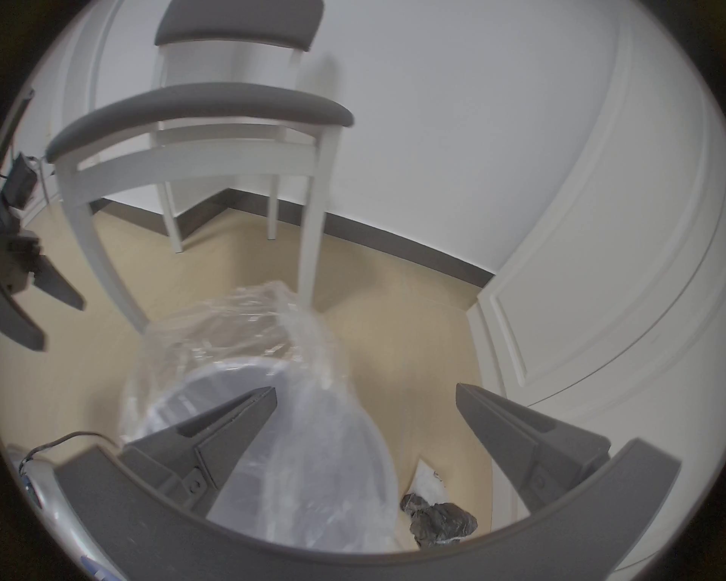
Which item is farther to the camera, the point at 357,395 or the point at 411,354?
the point at 411,354

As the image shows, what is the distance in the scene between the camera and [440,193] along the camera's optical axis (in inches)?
23.80

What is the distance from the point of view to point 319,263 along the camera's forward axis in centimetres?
64.4

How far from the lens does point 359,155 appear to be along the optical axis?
0.558 m

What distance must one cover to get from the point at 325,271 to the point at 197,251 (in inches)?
17.31

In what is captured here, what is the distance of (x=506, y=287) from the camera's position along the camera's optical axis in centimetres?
50.1

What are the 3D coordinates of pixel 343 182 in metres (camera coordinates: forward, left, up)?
(0.627, 0.069, 0.380)

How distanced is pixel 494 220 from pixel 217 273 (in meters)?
0.954

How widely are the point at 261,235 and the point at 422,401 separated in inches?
28.91

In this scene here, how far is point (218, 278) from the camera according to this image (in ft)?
1.584

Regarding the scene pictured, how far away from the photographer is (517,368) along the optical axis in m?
0.383

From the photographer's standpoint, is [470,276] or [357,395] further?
[470,276]

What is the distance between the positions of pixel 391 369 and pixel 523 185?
751 millimetres

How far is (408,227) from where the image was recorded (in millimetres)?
716

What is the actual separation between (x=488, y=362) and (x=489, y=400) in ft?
1.842

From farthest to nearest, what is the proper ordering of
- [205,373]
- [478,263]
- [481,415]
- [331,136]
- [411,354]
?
1. [478,263]
2. [411,354]
3. [331,136]
4. [205,373]
5. [481,415]

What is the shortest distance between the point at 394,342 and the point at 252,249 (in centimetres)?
53.9

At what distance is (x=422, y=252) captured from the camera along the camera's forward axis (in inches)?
30.58

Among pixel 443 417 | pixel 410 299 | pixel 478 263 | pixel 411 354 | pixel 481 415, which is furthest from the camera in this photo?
pixel 478 263

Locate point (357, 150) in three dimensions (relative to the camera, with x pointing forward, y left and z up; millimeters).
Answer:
(547, 19, 453)

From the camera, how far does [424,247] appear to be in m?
0.761

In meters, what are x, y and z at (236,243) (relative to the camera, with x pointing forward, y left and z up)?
(0.594, 0.439, 0.167)

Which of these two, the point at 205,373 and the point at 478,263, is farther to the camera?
the point at 478,263
